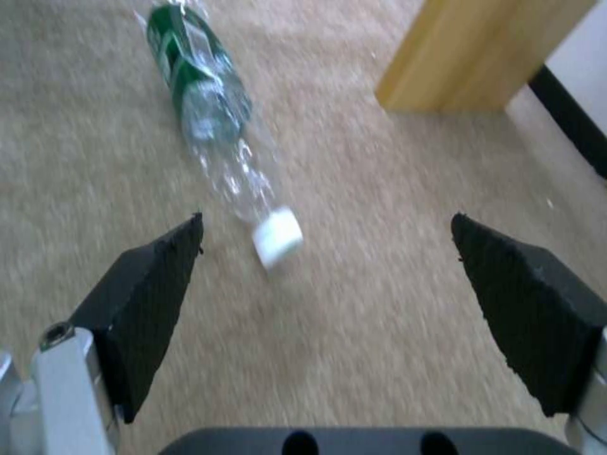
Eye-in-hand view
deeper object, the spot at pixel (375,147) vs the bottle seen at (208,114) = The spot at pixel (375,147).
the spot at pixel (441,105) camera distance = 18.1 inches.
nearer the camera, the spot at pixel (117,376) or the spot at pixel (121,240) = The spot at pixel (117,376).
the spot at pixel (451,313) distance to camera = 10.9 inches.
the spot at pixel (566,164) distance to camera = 23.0 inches.
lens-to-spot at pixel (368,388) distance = 8.4 inches.
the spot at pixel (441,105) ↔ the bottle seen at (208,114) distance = 14.8 inches.
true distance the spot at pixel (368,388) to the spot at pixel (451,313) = 4.5 inches.
